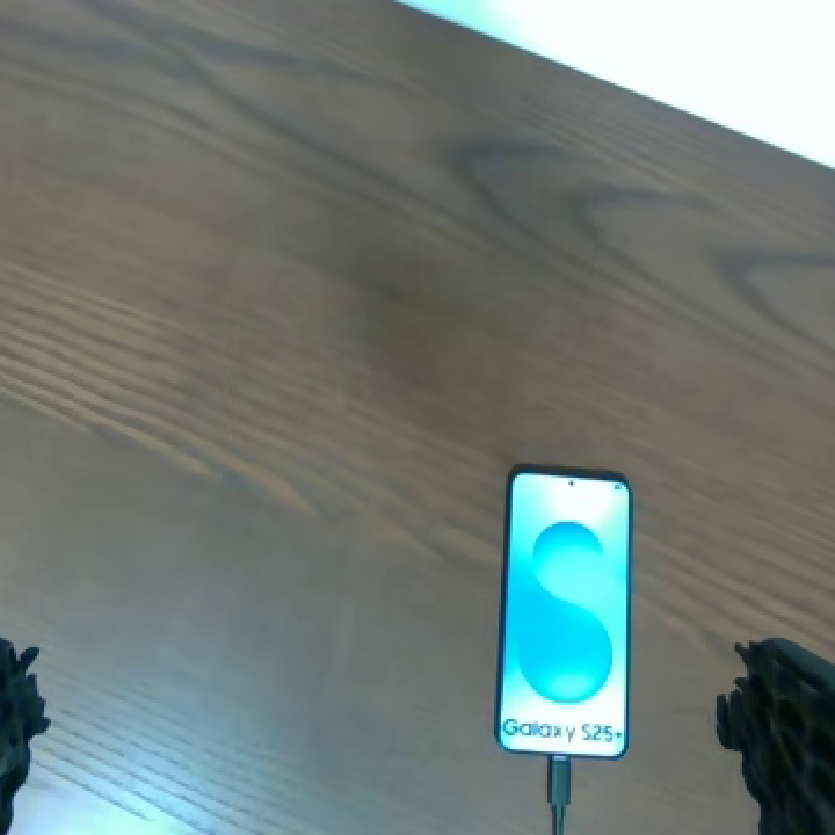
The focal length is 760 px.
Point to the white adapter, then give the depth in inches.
I can't find the white adapter in this picture.
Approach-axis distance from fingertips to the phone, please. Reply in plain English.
Still 10.5 in.
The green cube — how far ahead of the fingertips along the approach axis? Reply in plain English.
I can't answer that: there isn't a green cube in the photo.
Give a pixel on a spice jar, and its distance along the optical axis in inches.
There isn't a spice jar in this view.
